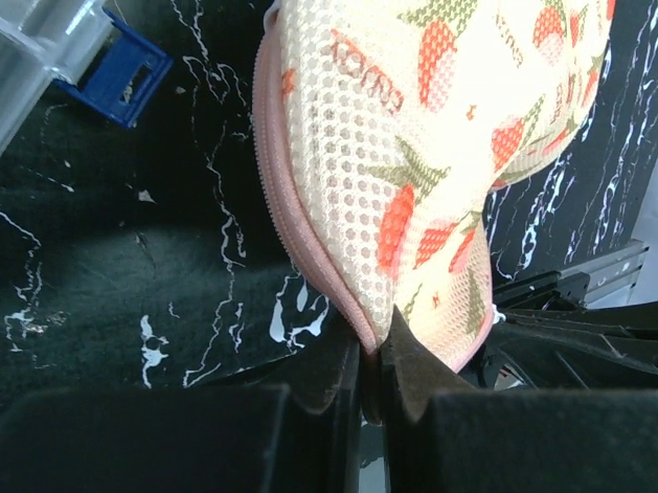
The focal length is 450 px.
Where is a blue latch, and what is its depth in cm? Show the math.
Position in the image: (116, 91)
Opposite edges: (93, 107), (141, 35)
Size in the image = √((141 − 93)² + (107 − 35)²) = 87 px
True size ≈ 2.6 cm
Distance from the camera = focal length × true size / size in the image = 450 × 2.6 / 87 = 13.4 cm
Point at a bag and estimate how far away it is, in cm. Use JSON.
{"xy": [424, 96], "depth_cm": 11.9}
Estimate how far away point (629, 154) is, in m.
0.49
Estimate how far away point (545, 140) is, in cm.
19.0
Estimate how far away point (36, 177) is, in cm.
15.0
